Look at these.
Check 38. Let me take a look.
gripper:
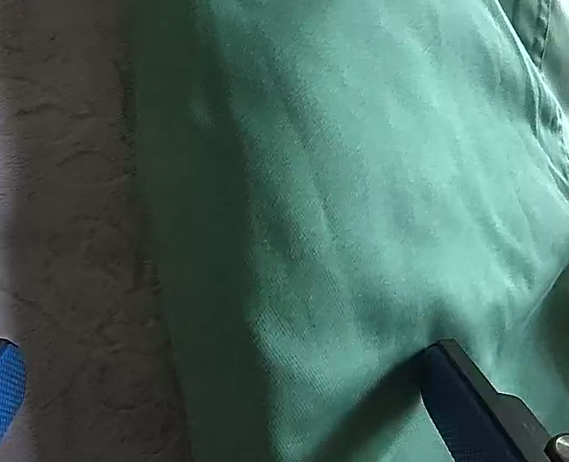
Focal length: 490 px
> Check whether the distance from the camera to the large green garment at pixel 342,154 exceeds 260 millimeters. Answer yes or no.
no
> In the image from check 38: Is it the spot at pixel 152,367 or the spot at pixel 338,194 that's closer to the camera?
spot at pixel 338,194
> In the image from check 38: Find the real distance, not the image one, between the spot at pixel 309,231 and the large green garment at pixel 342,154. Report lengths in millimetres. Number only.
19
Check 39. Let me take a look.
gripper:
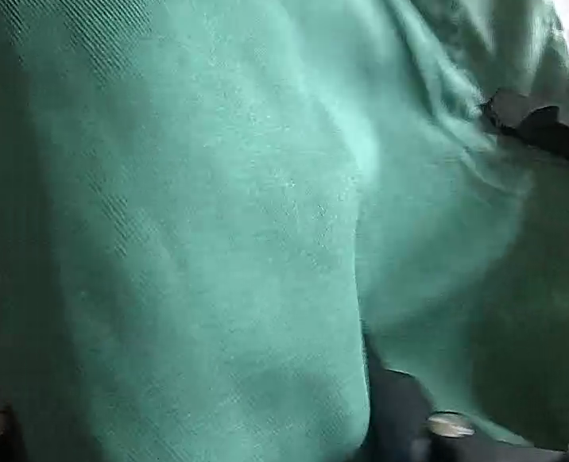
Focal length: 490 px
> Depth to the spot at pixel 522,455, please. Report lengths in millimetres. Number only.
80
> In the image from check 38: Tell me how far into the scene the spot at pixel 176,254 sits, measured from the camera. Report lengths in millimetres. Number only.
110
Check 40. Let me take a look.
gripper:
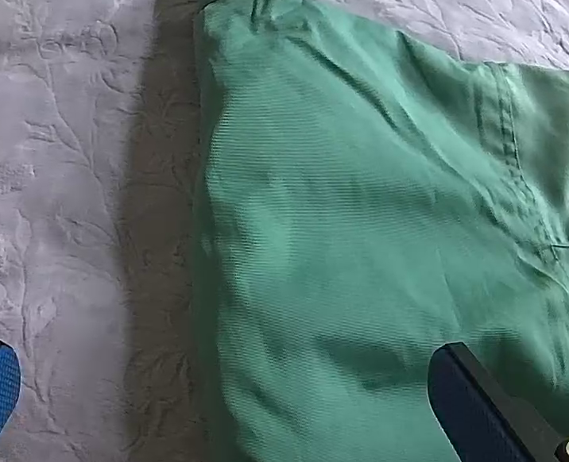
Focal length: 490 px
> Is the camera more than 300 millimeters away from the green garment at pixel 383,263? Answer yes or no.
no
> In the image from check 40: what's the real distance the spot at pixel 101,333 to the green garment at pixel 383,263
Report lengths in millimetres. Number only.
156
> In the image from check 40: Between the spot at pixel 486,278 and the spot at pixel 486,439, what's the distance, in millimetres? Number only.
155
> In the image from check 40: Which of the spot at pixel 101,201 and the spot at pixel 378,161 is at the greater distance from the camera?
spot at pixel 101,201
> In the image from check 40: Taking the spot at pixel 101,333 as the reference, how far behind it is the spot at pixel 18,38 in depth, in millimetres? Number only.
44
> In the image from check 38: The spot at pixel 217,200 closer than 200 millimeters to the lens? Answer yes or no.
yes
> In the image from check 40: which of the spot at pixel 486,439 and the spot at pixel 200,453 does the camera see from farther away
spot at pixel 200,453
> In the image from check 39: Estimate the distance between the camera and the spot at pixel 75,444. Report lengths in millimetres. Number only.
68
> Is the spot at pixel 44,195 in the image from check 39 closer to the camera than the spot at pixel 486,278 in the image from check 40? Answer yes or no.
yes
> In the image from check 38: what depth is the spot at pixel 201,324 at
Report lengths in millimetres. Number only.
105
